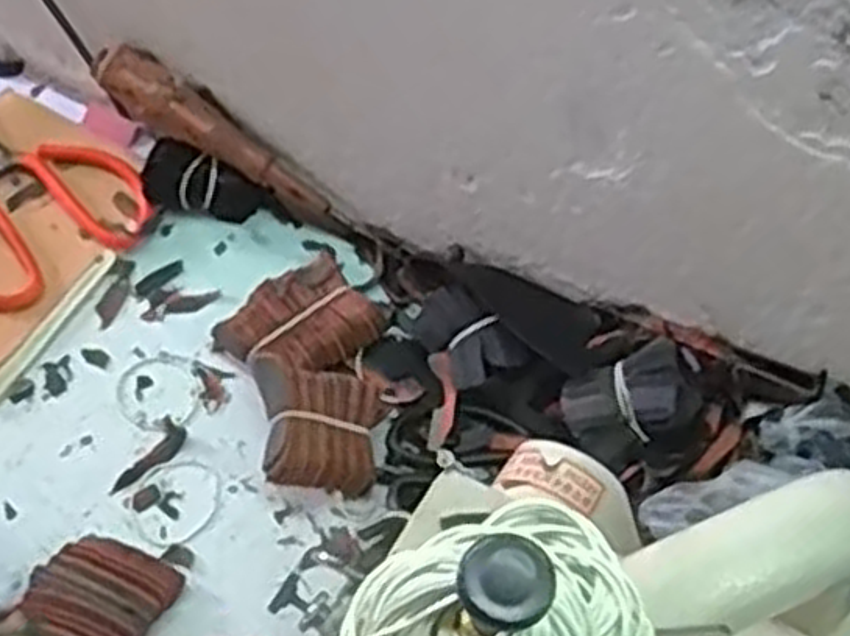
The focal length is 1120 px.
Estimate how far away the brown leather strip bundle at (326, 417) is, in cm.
65.6
